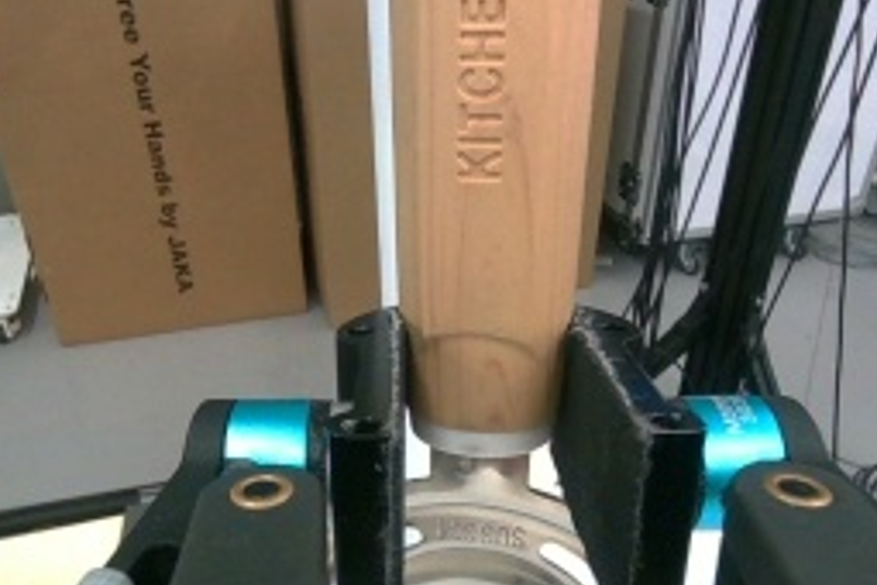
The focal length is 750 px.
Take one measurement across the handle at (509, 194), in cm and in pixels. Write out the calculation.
Actual span ≈ 2.3 cm
Edges: (400, 194), (579, 194)
Span in the image = 579 - 400 = 179 px
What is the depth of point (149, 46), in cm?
156.9
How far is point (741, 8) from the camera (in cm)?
135.9
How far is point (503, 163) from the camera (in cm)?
9.4
